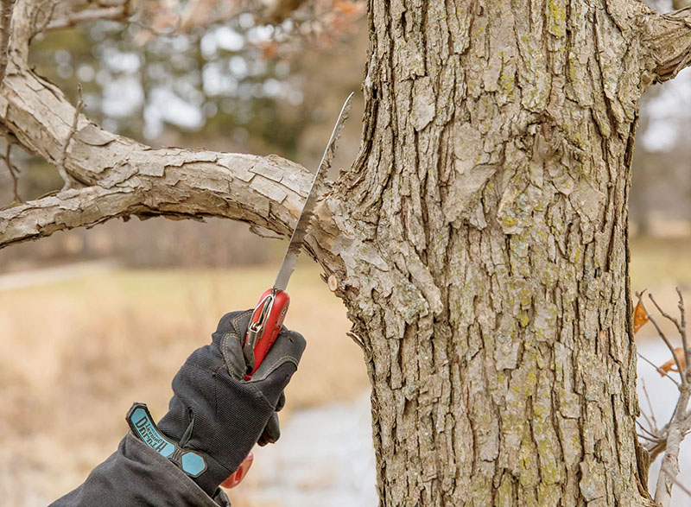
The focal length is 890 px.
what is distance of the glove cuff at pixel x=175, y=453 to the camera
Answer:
0.763 meters
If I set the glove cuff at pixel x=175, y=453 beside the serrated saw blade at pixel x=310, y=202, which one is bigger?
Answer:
the serrated saw blade
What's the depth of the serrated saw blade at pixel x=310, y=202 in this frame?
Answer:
0.767 meters
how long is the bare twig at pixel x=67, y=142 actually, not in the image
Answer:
0.100 meters
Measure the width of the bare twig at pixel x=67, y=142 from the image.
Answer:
0.004 meters
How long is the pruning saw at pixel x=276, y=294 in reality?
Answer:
0.365 meters
